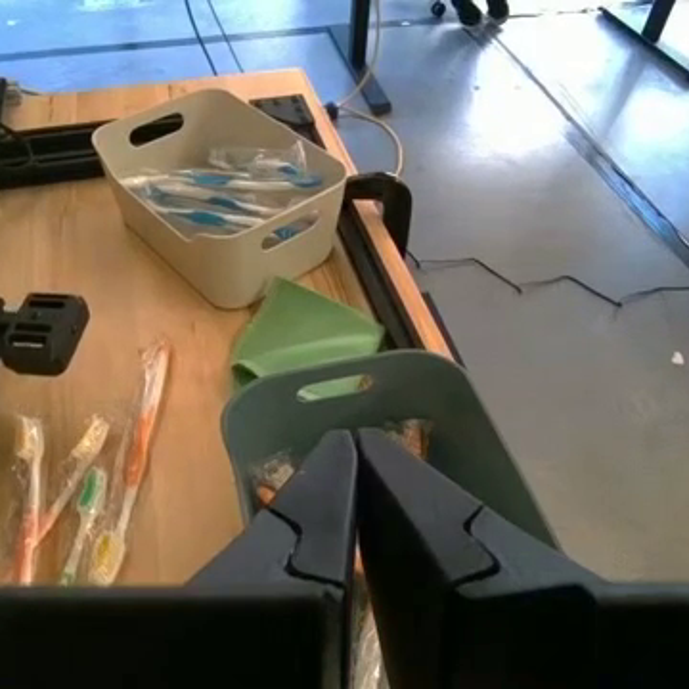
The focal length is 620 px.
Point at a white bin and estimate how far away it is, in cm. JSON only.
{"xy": [224, 265], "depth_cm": 45.8}
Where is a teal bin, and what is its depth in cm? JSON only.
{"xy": [416, 385], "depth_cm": 37.2}
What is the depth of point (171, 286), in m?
0.51
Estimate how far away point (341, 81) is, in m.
2.50
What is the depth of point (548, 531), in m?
0.29
